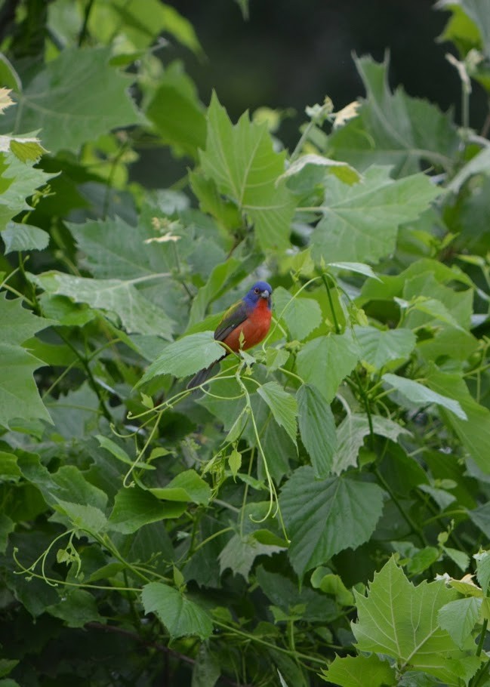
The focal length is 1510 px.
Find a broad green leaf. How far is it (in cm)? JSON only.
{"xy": [248, 174], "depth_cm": 141.3}
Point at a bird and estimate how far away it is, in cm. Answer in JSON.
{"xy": [241, 325], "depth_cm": 128.2}
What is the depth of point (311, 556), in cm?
124.4
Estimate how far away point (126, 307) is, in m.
1.364
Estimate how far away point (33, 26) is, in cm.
176.9
